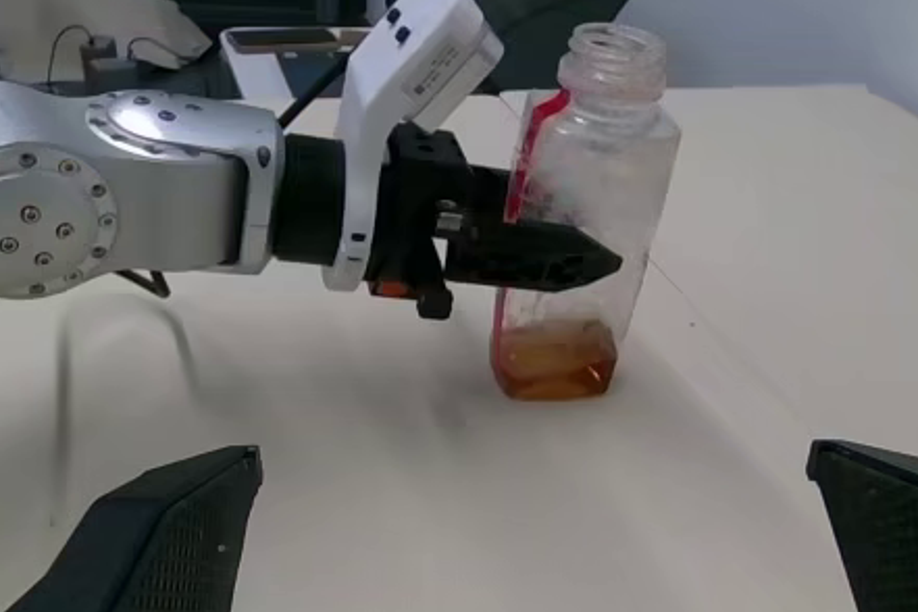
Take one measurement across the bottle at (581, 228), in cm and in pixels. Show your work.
Physical span ≈ 16.1 cm
Edge pixels: (547, 398), (622, 26)
Span in the image = √((622 - 547)² + (398 - 26)²) = 379 px
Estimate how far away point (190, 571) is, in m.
0.079
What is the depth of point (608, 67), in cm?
28.0
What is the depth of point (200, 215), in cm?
29.7
